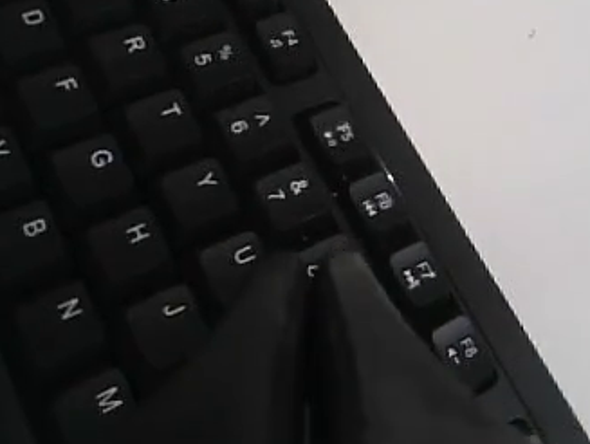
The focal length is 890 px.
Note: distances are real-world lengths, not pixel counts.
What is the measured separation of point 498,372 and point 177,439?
0.146 meters

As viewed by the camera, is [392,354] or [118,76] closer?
[392,354]

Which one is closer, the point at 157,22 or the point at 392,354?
the point at 392,354

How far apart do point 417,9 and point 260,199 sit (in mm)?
100

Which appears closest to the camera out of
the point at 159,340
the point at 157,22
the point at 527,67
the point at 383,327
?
the point at 383,327

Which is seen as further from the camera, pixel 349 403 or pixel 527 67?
pixel 527 67

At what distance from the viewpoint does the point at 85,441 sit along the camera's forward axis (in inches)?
6.87

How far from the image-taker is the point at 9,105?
0.193 meters

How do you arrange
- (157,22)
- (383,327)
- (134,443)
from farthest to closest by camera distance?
1. (157,22)
2. (383,327)
3. (134,443)

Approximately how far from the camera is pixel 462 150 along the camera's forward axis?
10.00 inches

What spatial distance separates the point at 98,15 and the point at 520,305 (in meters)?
0.133

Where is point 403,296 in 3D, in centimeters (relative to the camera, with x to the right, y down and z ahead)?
(2.4, 1.7, 20.3)

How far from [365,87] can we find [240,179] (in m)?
0.043

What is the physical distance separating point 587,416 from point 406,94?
0.097 m

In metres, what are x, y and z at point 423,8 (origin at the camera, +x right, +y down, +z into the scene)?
(0.039, -0.065, 0.267)

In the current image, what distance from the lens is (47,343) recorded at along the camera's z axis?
17.8 cm

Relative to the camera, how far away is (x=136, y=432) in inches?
2.91

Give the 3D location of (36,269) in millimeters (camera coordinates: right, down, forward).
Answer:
(-52, 9, 182)

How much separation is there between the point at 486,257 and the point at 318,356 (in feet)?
0.492

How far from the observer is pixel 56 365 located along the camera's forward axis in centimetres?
17.8

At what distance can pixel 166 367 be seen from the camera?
18.3 centimetres

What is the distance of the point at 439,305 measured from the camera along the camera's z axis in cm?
20.6

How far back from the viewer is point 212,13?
8.42 inches
